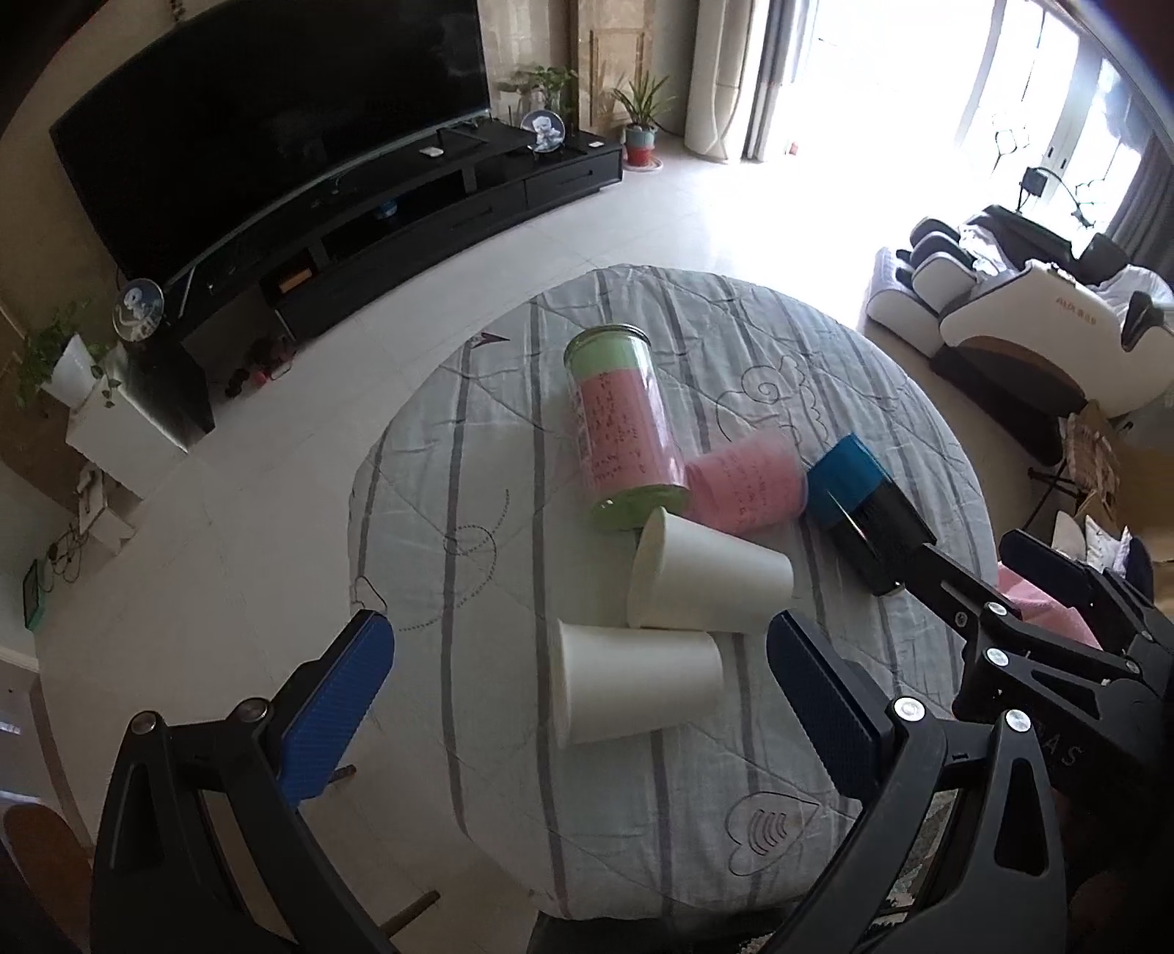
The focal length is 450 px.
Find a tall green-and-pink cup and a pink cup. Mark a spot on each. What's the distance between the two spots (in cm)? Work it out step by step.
Tall green-and-pink cup: pixel (624, 434), depth ≈ 26.7 cm
Pink cup: pixel (749, 489), depth ≈ 26.2 cm
Difference across the image ≈ 8.4 cm
Depth difference = 26.7 − 26.2 = 0.5 cm
Straight-line distance = √(difference across the image² + depth difference²) = √(8.4² + 0.5²) = 8.4 cm
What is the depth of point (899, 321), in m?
1.285
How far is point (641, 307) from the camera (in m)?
0.394
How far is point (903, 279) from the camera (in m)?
1.232
